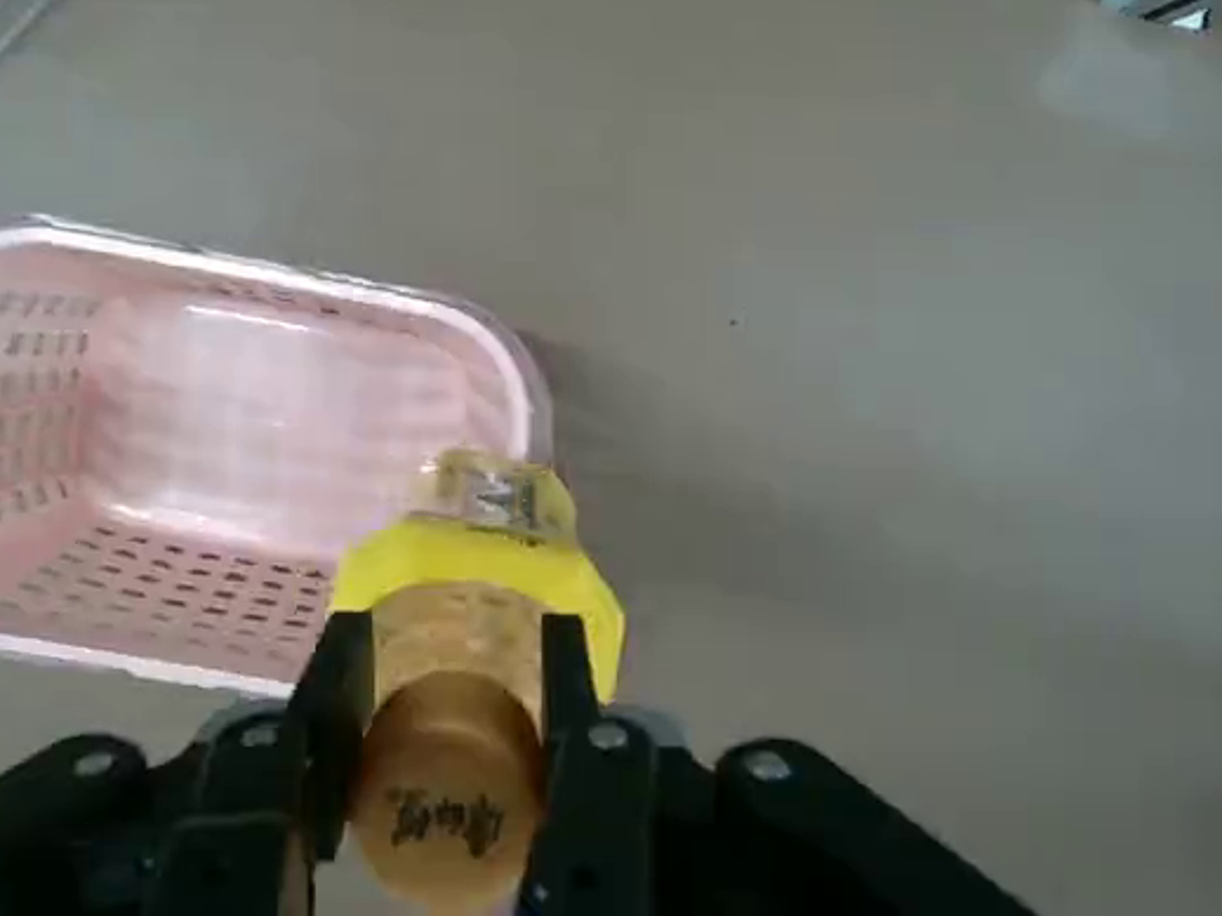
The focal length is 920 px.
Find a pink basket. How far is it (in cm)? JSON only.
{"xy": [135, 446], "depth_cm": 57.4}
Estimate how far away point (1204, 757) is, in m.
0.640
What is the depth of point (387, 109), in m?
0.581
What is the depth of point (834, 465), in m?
0.612
